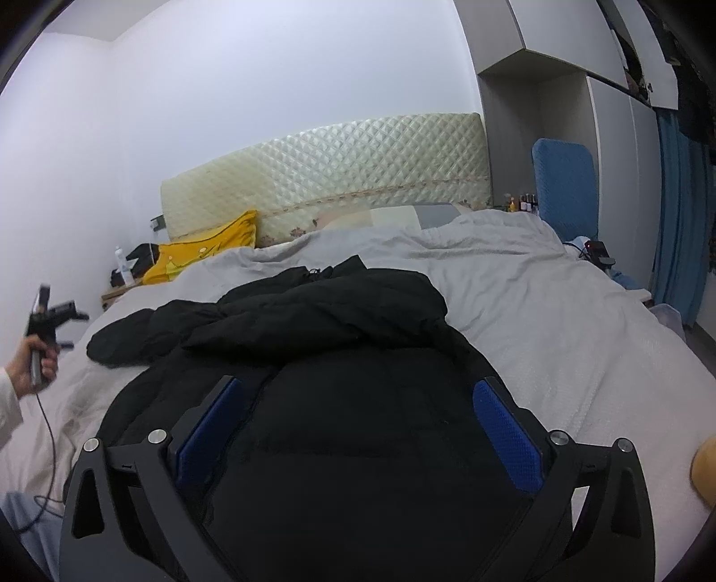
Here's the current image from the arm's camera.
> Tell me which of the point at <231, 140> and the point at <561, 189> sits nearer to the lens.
point at <561, 189>
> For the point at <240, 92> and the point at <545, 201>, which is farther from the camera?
point at <240, 92>
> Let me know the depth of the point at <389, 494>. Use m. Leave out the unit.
0.134
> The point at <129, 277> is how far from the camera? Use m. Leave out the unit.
1.042
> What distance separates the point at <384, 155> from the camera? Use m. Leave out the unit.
1.088
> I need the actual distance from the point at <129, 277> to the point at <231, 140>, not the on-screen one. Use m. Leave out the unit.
0.871
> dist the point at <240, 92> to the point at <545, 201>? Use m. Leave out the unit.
1.465
